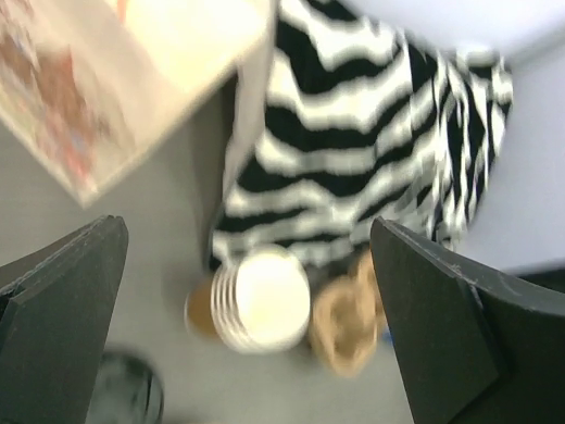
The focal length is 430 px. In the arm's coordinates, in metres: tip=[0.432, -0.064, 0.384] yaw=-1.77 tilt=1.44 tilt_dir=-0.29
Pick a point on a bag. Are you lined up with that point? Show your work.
Bag: at (100, 24)
Spot straight below the gripper: (32, 356)
Gap right in the picture ≈ -0.048 m (measured in the arm's xy plane; from this camera angle, the point appears right of the landing spot)
Gap up in the picture ≈ 0.186 m
Picture right, in the arm's axes = (cos(yaw), sin(yaw)) = (cos(-1.77), sin(-1.77)) = (-0.198, -0.980)
Picture up, in the arm's axes = (-sin(yaw), cos(yaw)) = (0.980, -0.198)
Move = gap right × picture right + gap up × picture up = -0.048 × (-0.198, -0.980) + 0.186 × (0.980, -0.198) = (0.192, 0.010) m
Goal = tip + move = (0.432, -0.064) + (0.192, 0.010) = (0.624, -0.054) m
Length of the move = √(0.192² + 0.010²) = 0.192 m
Lined up (within 0.02 m)? 0.192 ≥ 0.02, so no
